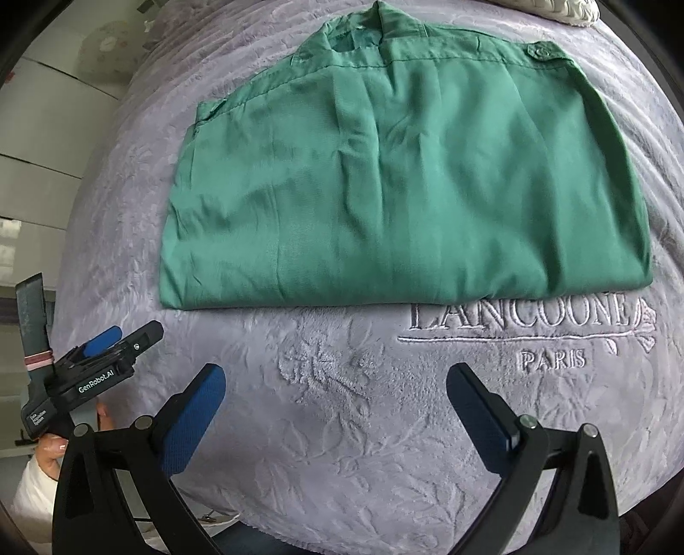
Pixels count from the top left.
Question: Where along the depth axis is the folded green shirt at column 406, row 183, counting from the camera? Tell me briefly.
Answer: Around 158 mm.

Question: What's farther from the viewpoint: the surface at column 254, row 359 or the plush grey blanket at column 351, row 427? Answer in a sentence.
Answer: That would be the surface at column 254, row 359.

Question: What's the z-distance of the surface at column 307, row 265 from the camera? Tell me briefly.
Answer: About 184 mm from the camera.

